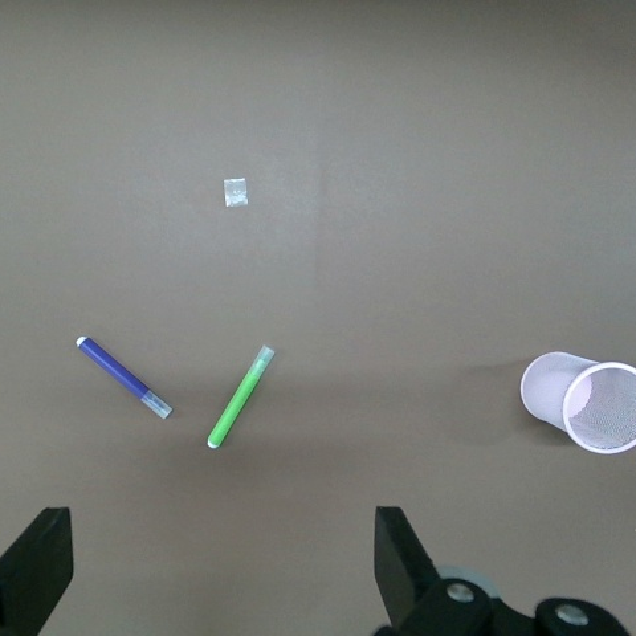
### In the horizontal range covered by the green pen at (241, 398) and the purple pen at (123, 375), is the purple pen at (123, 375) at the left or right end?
left

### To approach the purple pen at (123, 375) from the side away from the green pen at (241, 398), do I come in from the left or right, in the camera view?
left

